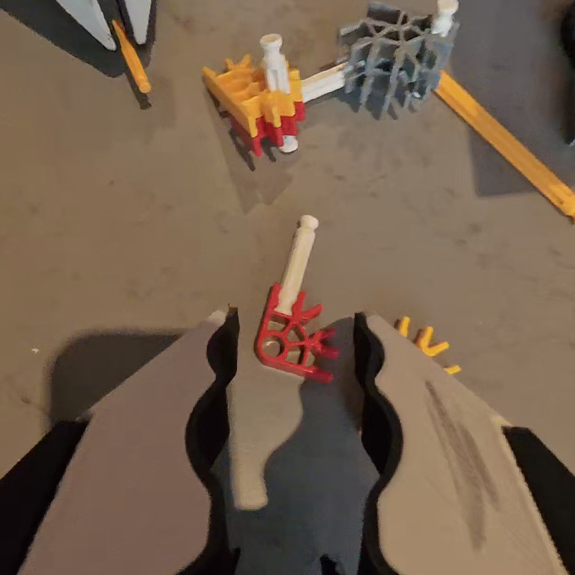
Give me the depth of the grey-and-yellow assembly @ x=354, y=72. In centimetres, please. Digits only.
Answer: 18.6
Roughly how much farther back than the spot at x=571, y=529 is the spot at x=330, y=561 in centimetres? Digits only.
Answer: 6.7
Need the farther of the spot at x=76, y=182 and the spot at x=185, y=364 from the camera.
Answer: spot at x=76, y=182
depth check: the spot at x=200, y=3 vs the red corner connector @ x=288, y=342, which is farther
Answer: spot at x=200, y=3
What is the Euclidean distance between the grey-and-yellow assembly @ x=354, y=72 and the white rod @ x=300, y=256 in centimetres? Digits only.
Answer: 6.5
